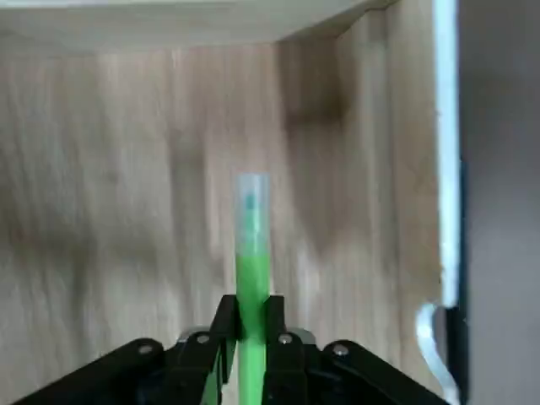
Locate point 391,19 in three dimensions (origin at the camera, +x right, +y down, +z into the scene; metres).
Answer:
(0.066, -0.102, 0.177)

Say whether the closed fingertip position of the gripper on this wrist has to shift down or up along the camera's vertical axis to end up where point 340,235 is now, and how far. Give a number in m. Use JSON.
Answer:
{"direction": "up", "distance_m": 0.030}

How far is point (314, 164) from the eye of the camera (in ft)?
0.758

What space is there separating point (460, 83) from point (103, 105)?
0.286 m

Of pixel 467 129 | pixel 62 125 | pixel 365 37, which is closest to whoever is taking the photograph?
pixel 365 37

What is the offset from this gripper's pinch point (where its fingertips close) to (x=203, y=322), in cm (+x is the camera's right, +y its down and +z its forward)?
(-4.2, 3.5, 8.6)

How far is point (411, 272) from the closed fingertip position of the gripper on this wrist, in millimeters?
98

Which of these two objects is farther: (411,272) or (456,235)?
(456,235)

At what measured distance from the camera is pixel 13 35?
155 mm

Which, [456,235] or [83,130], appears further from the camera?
[456,235]

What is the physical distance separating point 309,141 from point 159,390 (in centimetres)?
18.2

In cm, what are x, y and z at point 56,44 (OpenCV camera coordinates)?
(-11.6, -8.8, 17.5)

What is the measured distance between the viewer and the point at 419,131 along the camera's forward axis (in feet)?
0.547

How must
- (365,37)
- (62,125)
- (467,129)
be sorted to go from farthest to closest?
(467,129) > (62,125) > (365,37)

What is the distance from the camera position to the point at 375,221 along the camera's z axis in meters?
0.219

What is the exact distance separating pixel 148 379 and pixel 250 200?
81 millimetres

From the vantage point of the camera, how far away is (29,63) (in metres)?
0.206

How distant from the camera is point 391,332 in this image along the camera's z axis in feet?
0.719

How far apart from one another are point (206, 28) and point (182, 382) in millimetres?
171

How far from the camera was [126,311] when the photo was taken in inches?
9.37

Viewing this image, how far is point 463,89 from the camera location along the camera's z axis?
0.286 m

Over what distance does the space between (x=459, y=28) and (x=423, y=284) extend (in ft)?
0.747

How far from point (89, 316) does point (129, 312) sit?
0.029m

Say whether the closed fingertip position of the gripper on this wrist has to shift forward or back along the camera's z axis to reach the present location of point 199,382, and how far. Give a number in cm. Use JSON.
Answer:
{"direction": "back", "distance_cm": 7.4}

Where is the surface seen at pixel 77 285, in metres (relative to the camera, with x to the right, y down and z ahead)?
(-0.139, 0.056, 0.232)

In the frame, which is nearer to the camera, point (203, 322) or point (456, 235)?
point (203, 322)

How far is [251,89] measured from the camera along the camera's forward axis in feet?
0.725
